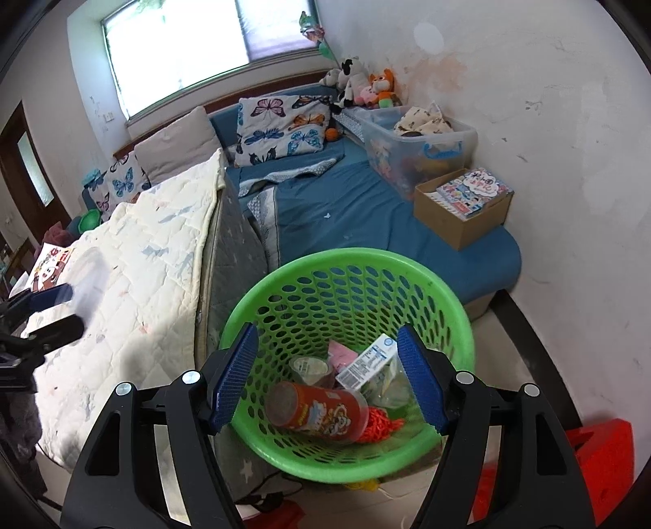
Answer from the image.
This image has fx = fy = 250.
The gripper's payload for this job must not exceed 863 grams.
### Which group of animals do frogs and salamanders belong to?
Frogs and salamanders are amphibians.

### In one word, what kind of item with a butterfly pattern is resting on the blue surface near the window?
Pillow

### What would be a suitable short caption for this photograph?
Gripper above a basket in a bedroom

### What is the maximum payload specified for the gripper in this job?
863 grams

### Compute the depth of the green basket at pixel [451, 300] in camera coordinates.
24.5 centimetres

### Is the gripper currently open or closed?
The gripper is open.

